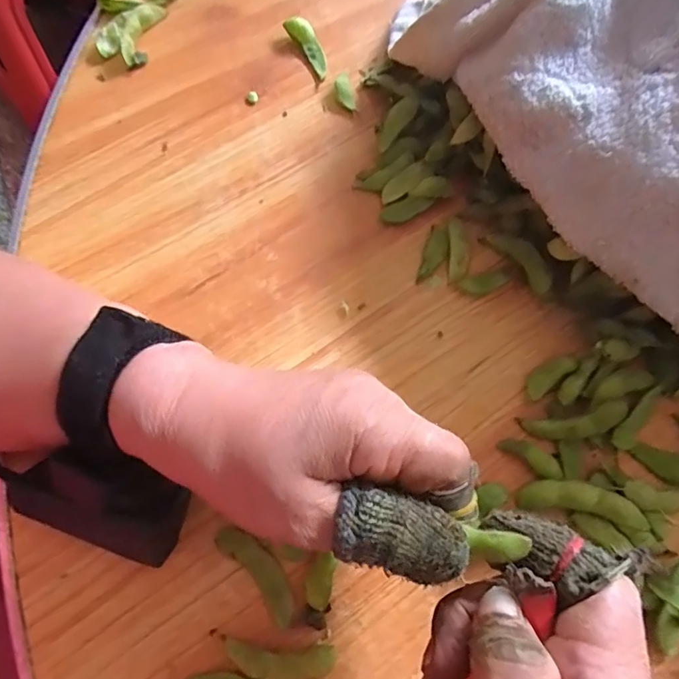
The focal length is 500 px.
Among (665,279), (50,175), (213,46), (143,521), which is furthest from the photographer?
(213,46)

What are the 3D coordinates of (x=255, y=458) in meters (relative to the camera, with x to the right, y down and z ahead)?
(-0.029, 0.041, 0.169)

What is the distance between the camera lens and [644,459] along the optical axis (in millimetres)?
255

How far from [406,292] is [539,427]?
0.324ft

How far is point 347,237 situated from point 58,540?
0.216 m

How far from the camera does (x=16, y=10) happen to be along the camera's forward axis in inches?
39.18

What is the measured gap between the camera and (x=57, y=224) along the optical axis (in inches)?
11.29

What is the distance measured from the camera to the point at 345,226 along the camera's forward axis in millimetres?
295

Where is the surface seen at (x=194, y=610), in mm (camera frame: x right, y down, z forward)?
(-66, 123, 224)

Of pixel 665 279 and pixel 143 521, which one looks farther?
pixel 665 279

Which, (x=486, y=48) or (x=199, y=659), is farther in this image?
(x=486, y=48)

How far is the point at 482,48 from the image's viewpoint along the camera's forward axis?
261 mm

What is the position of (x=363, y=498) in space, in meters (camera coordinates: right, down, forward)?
(0.008, 0.055, 0.173)

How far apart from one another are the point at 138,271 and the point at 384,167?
0.511ft

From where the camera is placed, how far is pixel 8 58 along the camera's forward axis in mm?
1138

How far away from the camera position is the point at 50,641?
8.52 inches

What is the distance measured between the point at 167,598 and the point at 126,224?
20.1 cm

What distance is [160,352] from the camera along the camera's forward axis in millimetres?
196

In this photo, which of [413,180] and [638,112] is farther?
[413,180]

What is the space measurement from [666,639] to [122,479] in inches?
9.71

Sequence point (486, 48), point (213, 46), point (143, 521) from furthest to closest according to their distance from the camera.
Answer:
point (213, 46) → point (486, 48) → point (143, 521)

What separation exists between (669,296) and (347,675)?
221 millimetres

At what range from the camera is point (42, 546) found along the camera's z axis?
22.9 cm
